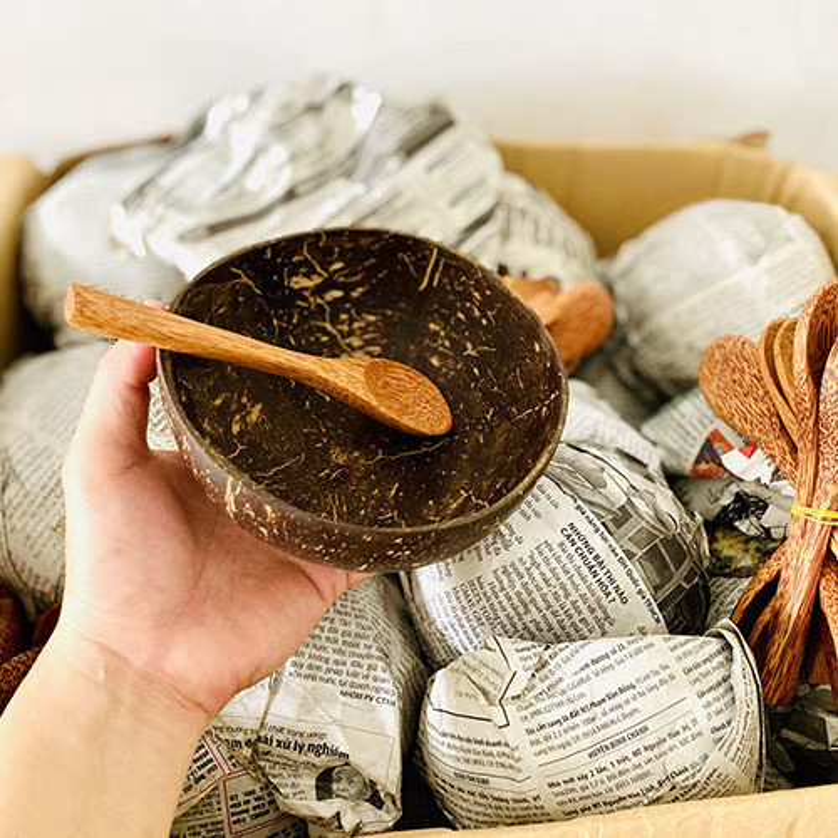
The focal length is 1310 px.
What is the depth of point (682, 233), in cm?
57.8
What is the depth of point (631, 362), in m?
0.59
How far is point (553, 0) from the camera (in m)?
0.64
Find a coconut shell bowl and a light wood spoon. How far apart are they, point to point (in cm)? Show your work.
Coconut shell bowl: at (344, 448), depth ≈ 45.0 cm
Light wood spoon: at (319, 372), depth ≈ 41.2 cm
Offset across the image ≈ 2.5 cm
Depth offset = 45.0 − 41.2 = 3.8 cm
Straight-line distance = √(offset across the image² + depth offset²) = √(2.5² + 3.8²) = 4.5 cm
